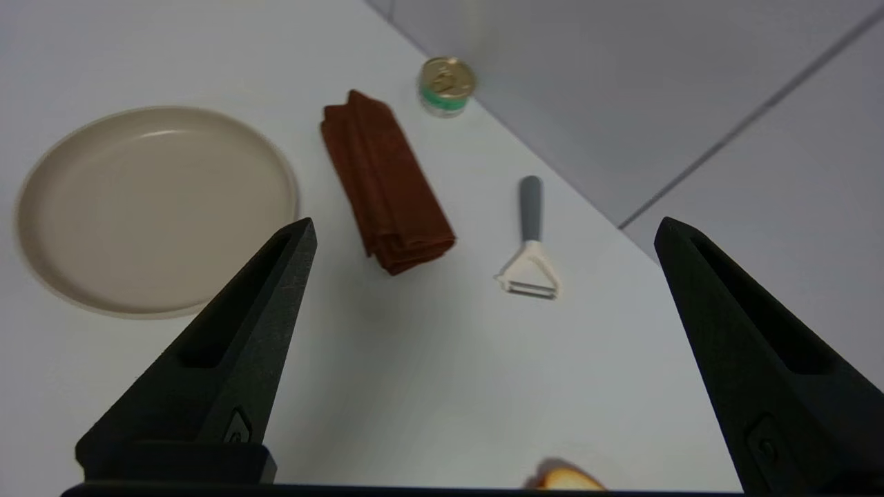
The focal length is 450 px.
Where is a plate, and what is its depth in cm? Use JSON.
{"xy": [155, 206], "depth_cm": 40.3}
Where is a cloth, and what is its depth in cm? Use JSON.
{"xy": [382, 181], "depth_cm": 44.5}
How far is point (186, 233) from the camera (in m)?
0.401
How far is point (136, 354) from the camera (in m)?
0.355
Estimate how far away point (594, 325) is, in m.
0.484
